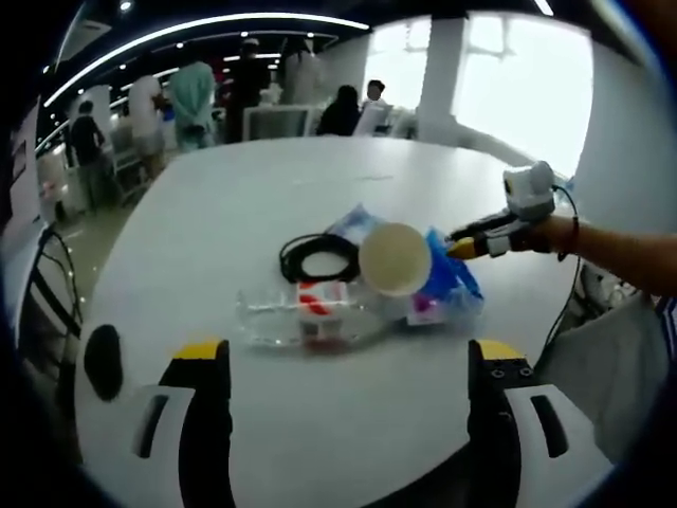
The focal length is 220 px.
The picture puts the surface at [278, 183] at a depth of 51.9 cm.
The surface at [439, 344] and the surface at [278, 183] are 48.5 cm apart.
The camera depth at the surface at [439, 344] is 22.7 cm.
In camera coordinates, the surface at [483, 336] has a depth of 23.5 cm.
The surface at [360, 383] lies at roughly 18.7 cm from the camera.
The distance from the camera to the surface at [226, 273] is 27.7 cm.
The surface at [257, 332] lies at a distance from the surface at [226, 273] of about 10.9 cm.
